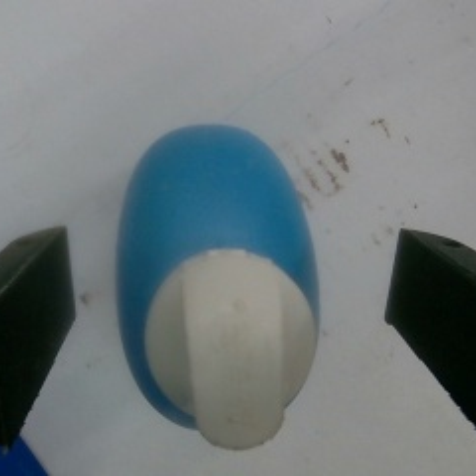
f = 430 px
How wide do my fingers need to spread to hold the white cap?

3.1 cm

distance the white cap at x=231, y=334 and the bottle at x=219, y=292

0.8 cm

